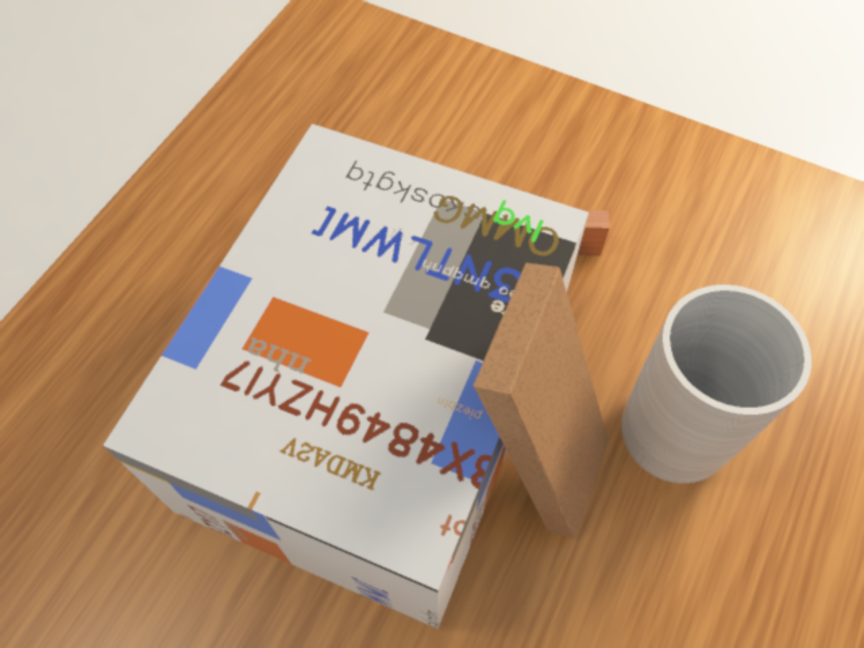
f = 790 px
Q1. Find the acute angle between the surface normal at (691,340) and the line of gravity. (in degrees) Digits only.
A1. 89

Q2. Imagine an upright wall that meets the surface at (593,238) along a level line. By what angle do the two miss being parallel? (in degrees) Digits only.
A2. 0

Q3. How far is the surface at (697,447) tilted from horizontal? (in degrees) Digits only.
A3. 89

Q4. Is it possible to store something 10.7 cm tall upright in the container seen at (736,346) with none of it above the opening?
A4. nope

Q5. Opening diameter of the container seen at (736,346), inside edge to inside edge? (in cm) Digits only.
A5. 4.0

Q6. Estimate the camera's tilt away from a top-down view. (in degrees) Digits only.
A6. 29

